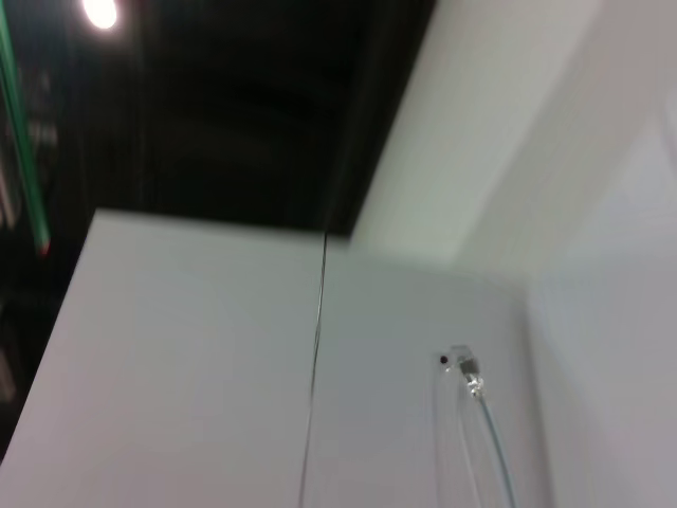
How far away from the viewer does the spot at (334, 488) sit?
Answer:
Maybe 82.9 centimeters.
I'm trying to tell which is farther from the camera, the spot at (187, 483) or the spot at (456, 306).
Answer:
My answer is the spot at (456, 306).
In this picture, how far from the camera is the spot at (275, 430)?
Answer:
I'd estimate 85.2 centimeters.
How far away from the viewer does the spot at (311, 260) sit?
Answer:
Roughly 102.4 centimeters.
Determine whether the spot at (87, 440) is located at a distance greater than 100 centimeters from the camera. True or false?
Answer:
False
